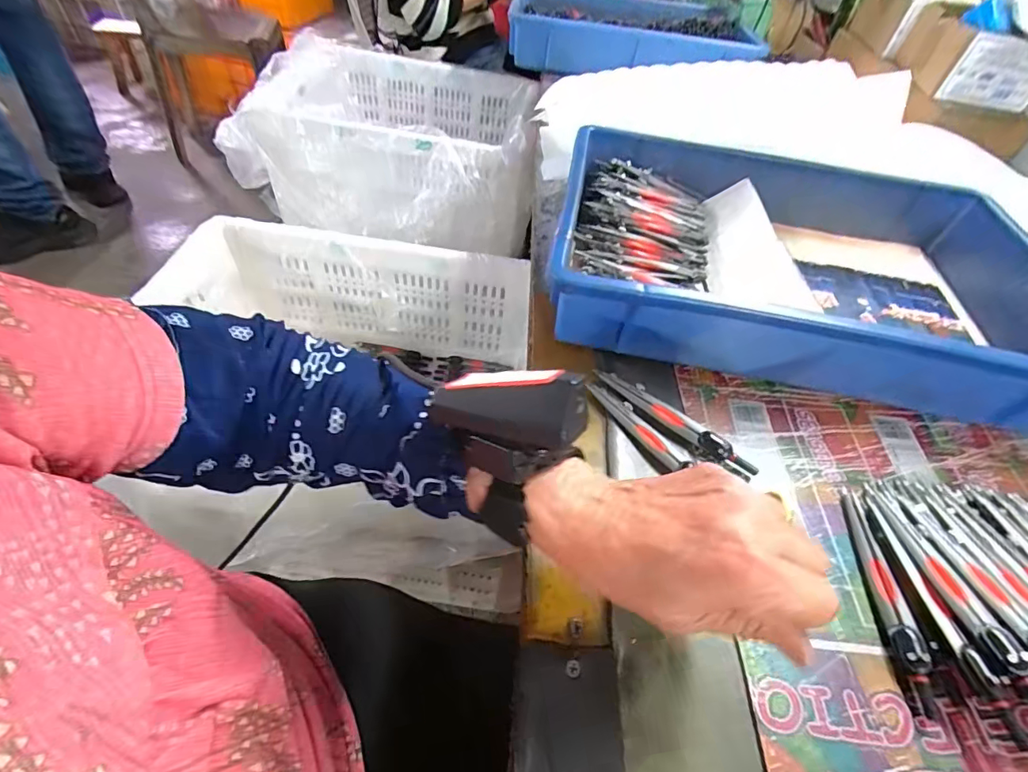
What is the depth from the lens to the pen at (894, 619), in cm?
28.2
